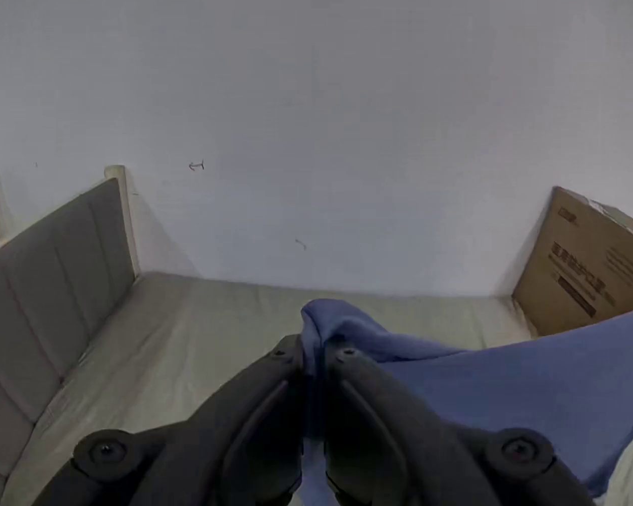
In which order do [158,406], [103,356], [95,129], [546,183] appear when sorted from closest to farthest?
[158,406] → [103,356] → [95,129] → [546,183]

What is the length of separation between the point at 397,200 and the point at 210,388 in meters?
0.72

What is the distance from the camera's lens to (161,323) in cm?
73.9

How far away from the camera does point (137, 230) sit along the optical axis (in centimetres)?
86.6

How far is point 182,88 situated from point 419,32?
67.4 cm

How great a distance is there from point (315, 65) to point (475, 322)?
3.159 ft

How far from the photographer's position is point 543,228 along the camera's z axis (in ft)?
2.95

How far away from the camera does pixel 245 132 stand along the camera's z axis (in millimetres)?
720

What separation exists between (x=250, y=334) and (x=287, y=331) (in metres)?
0.11

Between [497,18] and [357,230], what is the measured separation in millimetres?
813

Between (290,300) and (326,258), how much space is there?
0.18 meters

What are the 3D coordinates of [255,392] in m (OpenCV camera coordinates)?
(-0.017, 0.040, 0.075)

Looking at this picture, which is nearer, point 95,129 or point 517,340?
point 95,129

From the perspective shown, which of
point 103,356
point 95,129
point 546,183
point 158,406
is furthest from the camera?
point 546,183

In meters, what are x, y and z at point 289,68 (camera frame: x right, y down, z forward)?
(-0.069, -0.475, 0.634)

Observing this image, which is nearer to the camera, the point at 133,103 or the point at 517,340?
the point at 133,103

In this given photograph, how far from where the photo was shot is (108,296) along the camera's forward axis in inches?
27.97

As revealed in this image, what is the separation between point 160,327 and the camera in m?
0.72

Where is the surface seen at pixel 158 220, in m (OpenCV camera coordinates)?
(-0.523, -0.097, 0.850)

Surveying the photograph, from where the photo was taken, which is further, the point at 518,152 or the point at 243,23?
the point at 518,152

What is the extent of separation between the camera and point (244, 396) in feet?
0.24

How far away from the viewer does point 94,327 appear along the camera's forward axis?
63.2 cm

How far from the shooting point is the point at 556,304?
80.3 cm
